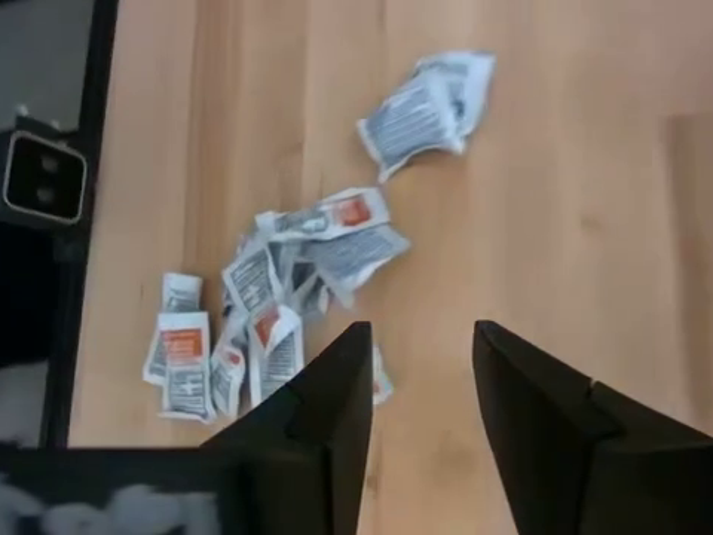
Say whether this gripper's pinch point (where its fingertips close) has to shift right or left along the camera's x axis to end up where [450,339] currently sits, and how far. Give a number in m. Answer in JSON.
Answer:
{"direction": "right", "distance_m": 0.026}

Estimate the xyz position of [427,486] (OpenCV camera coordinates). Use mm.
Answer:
(32, 99, 217)

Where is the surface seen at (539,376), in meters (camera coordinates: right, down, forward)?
(0.029, 0.017, 0.075)

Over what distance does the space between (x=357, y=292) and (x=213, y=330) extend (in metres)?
0.083

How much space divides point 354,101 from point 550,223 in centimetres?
12.2

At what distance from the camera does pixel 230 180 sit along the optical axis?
0.278 m

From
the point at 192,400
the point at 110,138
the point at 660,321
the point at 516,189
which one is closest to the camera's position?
the point at 660,321

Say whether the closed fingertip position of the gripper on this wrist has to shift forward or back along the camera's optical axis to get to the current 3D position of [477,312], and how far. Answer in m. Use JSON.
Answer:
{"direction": "forward", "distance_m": 0.113}

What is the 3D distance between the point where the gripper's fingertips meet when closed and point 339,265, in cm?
12.1

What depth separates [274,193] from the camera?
0.267 m

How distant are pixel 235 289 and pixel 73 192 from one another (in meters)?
0.127

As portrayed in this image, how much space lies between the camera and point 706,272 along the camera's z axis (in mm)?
193

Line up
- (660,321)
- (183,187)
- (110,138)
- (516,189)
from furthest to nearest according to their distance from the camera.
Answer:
1. (110,138)
2. (183,187)
3. (516,189)
4. (660,321)

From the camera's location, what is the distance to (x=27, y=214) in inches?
10.56

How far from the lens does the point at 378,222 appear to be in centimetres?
23.3

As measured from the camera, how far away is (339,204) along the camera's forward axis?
24.4 centimetres

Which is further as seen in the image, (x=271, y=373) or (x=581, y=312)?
(x=271, y=373)

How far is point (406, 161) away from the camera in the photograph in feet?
0.800

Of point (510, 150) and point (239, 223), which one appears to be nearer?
point (510, 150)

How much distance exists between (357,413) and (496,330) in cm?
3.6

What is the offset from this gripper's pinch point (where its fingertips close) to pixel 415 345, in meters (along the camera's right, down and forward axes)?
(0.010, 0.019, 0.120)

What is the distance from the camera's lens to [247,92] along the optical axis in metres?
0.284

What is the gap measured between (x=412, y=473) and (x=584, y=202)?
14.6 centimetres

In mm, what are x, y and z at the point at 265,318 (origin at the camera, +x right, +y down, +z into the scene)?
(-43, 24, 233)

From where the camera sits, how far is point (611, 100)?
8.52 inches

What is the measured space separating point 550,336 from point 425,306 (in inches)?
2.28

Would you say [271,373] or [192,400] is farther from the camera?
[192,400]
